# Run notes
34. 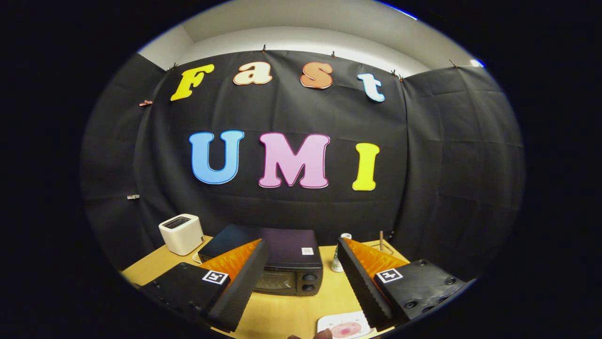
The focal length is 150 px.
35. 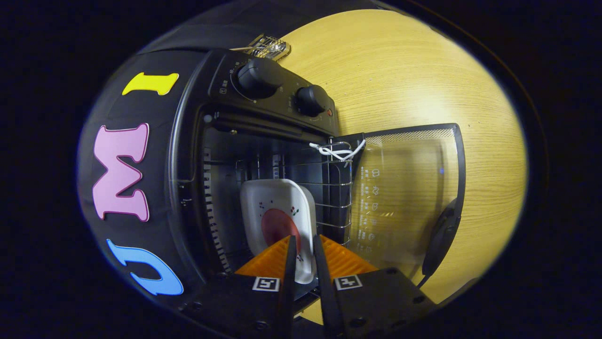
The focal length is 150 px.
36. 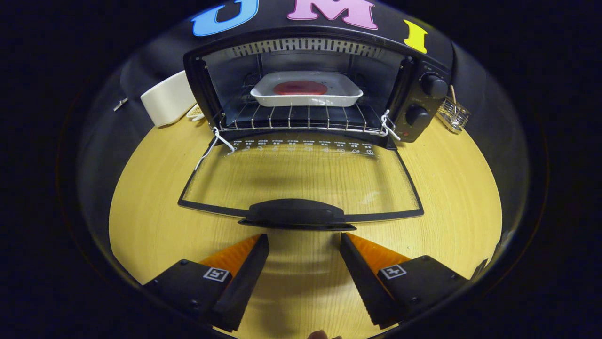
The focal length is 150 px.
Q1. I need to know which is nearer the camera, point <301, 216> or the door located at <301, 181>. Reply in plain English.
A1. In this photo, of point <301, 216> and the door located at <301, 181>, the one closer to the camera is point <301, 216>.

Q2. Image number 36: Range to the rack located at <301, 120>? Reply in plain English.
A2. The rack located at <301, 120> has a depth from the camera of 190 mm.

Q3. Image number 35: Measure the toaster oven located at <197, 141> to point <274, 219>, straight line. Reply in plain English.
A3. The vector from the toaster oven located at <197, 141> to point <274, 219> has a length of 131 mm.

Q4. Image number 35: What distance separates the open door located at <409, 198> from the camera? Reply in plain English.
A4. The open door located at <409, 198> has a depth from the camera of 147 mm.

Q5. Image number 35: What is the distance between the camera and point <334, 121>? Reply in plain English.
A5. The distance between the lens and point <334, 121> is 181 mm.

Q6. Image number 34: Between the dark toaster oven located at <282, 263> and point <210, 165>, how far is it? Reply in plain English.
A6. The distance of point <210, 165> from the dark toaster oven located at <282, 263> is about 663 mm.

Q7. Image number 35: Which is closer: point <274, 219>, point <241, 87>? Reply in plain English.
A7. Out of point <274, 219> and point <241, 87>, closest to the camera is point <241, 87>.

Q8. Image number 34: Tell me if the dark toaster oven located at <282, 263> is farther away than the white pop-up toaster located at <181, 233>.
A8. no

